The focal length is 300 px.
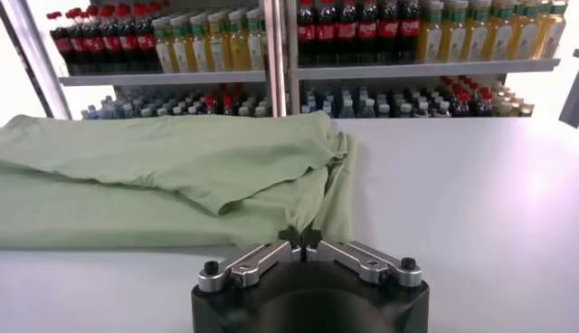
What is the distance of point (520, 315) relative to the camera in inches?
6.74

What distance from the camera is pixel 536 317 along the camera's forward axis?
6.70 inches

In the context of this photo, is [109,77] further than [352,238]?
Yes

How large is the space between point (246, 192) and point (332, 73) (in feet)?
2.95

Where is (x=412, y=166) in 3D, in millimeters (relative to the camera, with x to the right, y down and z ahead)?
(127, -4, 319)

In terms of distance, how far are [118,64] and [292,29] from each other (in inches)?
28.17

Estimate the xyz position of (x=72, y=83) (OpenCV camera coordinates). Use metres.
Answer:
(-0.911, -0.357, 1.230)

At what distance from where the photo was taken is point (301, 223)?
0.836 feet

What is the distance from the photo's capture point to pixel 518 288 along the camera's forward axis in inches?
7.34

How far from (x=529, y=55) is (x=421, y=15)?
1.269 feet

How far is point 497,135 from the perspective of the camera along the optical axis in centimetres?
37.2

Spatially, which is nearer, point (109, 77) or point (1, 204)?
point (1, 204)

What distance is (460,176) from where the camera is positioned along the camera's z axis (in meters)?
0.30

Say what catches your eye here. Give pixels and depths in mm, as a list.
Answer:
- light green T-shirt (172, 171): 321 mm
- white table (470, 208): 255 mm

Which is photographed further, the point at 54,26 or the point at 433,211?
the point at 54,26

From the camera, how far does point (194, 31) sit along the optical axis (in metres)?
1.10

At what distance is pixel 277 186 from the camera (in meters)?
0.29

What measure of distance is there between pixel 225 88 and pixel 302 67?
41.4 cm
